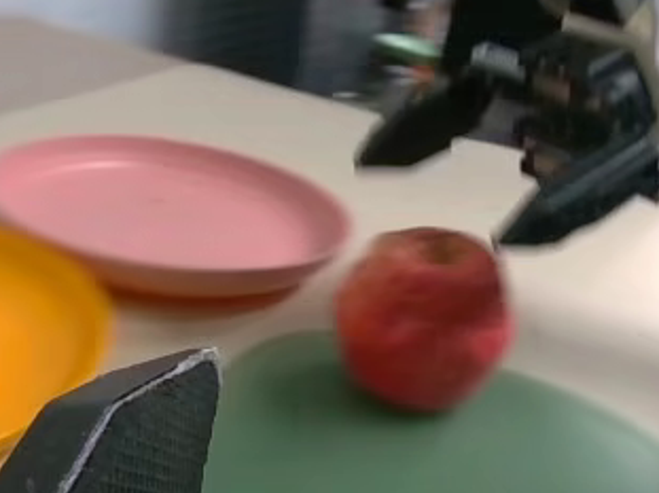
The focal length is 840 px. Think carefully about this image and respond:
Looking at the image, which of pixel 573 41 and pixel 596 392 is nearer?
pixel 573 41

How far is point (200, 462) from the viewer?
0.094 meters

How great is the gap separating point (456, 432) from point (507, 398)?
4.4cm

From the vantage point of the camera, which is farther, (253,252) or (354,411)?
(253,252)

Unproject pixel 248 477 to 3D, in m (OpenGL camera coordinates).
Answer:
(-0.027, -0.080, -0.290)

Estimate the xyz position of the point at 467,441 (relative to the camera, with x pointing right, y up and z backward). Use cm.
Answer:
(5.6, -8.0, -33.3)

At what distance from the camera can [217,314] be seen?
397mm

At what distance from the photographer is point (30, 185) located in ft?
1.577

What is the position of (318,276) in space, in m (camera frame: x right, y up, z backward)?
(-0.005, -0.017, -0.462)

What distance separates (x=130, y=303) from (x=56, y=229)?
0.074 metres

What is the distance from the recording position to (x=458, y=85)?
0.343 metres

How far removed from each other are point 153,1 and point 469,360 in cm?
94.0

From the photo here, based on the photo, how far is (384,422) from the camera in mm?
334

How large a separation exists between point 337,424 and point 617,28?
18.3 centimetres

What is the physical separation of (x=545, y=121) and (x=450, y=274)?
72 millimetres

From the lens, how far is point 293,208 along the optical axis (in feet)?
1.712

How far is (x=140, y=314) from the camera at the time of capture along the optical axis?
38.4cm

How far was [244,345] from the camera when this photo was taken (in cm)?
37.3

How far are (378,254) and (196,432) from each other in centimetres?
26.2

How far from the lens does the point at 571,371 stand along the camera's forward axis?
1.325 feet
